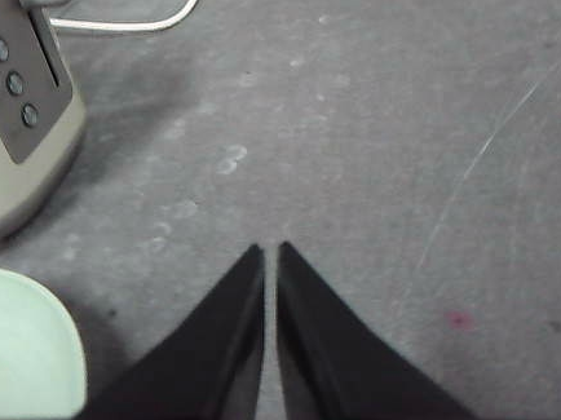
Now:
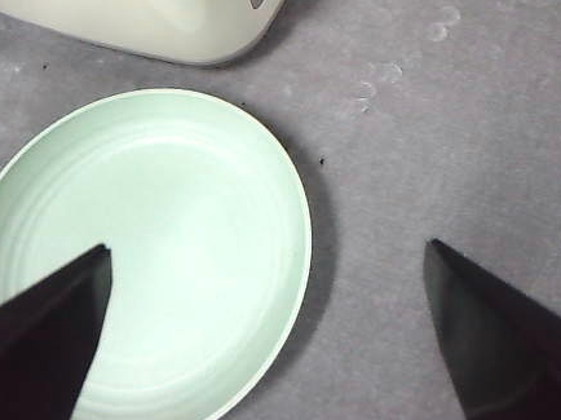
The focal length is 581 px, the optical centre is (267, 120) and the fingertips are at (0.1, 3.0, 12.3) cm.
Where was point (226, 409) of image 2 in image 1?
out of view
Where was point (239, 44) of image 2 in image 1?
[2, 208]
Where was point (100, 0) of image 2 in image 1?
out of view
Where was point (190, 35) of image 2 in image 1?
out of view
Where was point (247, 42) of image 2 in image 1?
[13, 205]
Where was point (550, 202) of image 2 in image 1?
[371, 276]
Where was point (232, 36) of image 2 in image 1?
out of view
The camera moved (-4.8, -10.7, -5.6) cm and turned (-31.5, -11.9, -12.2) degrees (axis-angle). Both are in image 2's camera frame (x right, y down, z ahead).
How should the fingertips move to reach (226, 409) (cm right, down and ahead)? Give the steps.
Same point in image 1: out of view, so can't triangulate
Depth ≈ 27.1 cm
Right of the camera = (x - centre x) * depth / focal length = (226 - 267) * 27.1 / 581 = -1.9 cm
Down from the camera = (y - centre y) * depth / focal length = (409 - 120) * 27.1 / 581 = 13.5 cm
From the fingertips = (right, down, depth) - fingertips = (-1.9, 13.5, 27.1) - (0.1, 3.0, 12.3) = (-2.0, 10.5, 14.8) cm
Would the fingertips close on that exact spot? no
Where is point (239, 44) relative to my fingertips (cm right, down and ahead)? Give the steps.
Same point in image 1: (2, 208)
Lens distortion: small
Without the rotation = (2, 208) rotated by (31.5, 11.9, 12.2) degrees = (144, -168)
Parallax in y = -168 - 44 = -212 px
Pixels from centre = -168 - 120 = -288 px
Depth = (focal length * move down - pixels from centre * move ahead) / parallax = (581 * (-10.7) - (-288) * (-5.6)) / (-212) = (-6216.7 - 1612.8) / (-212) = -7829.5 / (-212) = 36.9 cm
Right of the camera = (x - centre x) * depth / focal length = (239 - 267) * 36.9 / 581 = -1.8 cm
Down from the camera = (y - centre y) * depth / focal length = (44 - 120) * 36.9 / 581 = -4.8 cm
From the fingertips = (right, down, depth) - fingertips = (-1.8, -4.8, 36.9) - (0.1, 3.0, 12.3) = (-1.9, -7.8, 24.6) cm
Would the fingertips close on that exact spot? no
